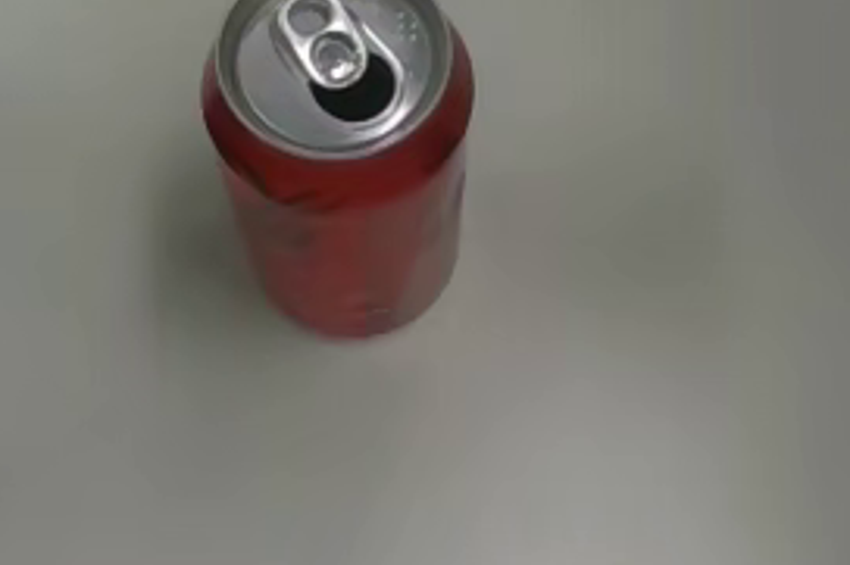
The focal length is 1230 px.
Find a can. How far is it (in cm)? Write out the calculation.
Location: (339, 126)
Edge pixels: (217, 145), (464, 145)
Size in pixels = 464 − 217 = 247 px
Physical size ≈ 5.9 cm
Distance from the camera = focal length × physical size / size in pixels = 1230 × 5.9 / 247 = 29.4 cm
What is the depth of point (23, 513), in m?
0.376
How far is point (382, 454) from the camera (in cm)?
38.2
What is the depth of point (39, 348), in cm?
39.3
